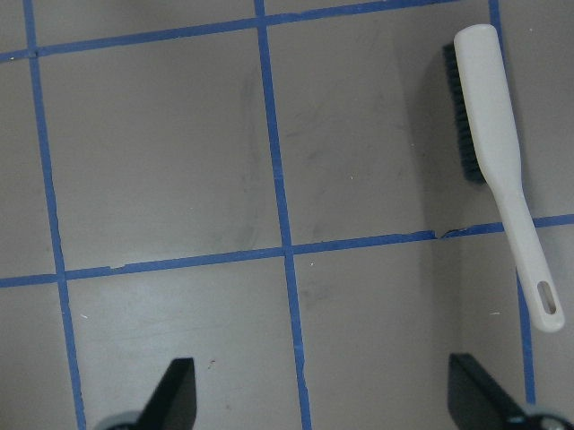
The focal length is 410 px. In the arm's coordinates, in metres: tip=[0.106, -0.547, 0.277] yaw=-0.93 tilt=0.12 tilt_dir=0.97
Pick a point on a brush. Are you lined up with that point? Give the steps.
Brush: pixel (489, 148)
Going straight down, the gripper lands at: (312, 274)
Offset right in the image ≈ 0.160 m
Offset up in the image ≈ 0.120 m
Image right, in the arm's axes = (cos(yaw), sin(yaw)) = (cos(-0.93), sin(-0.93)) = (0.598, -0.802)
Image up, in the arm's axes = (-sin(yaw), cos(yaw)) = (0.802, 0.598)
Move = offset right * image right + offset up * image up = 0.160 * (0.598, -0.802) + 0.120 * (0.802, 0.598) = (0.192, -0.057) m
Goal = tip + move = (0.106, -0.547) + (0.192, -0.057) = (0.298, -0.604) m
Distance to move = sqrt(0.192^2 + (-0.057)^2) = 0.200 m
Lined up (within 0.02 m)? 0.200 >= 0.02, so no
